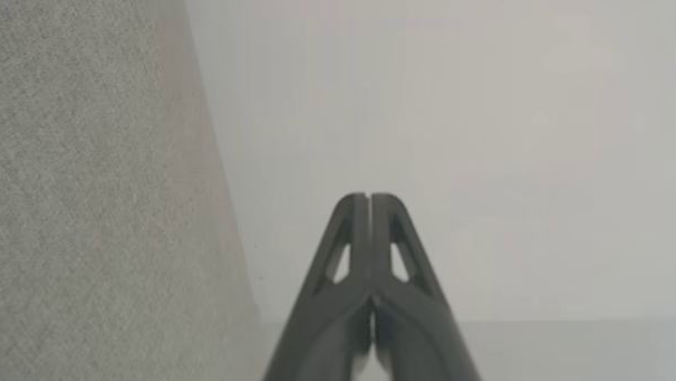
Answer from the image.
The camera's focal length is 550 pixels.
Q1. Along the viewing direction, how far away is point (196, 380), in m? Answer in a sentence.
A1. The camera is separated from point (196, 380) by 0.375 metres.

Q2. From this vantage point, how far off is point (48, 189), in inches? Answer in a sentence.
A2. Point (48, 189) sits 8.4 inches from the camera.

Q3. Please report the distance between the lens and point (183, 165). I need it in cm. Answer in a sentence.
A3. Point (183, 165) is at a depth of 35.0 centimetres.

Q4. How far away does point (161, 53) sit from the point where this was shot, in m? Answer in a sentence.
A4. Point (161, 53) sits 0.316 metres from the camera.

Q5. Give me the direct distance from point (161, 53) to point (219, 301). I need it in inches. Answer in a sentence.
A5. The Euclidean distance from point (161, 53) to point (219, 301) measures 7.8 inches.

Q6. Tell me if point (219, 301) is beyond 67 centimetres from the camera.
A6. nope

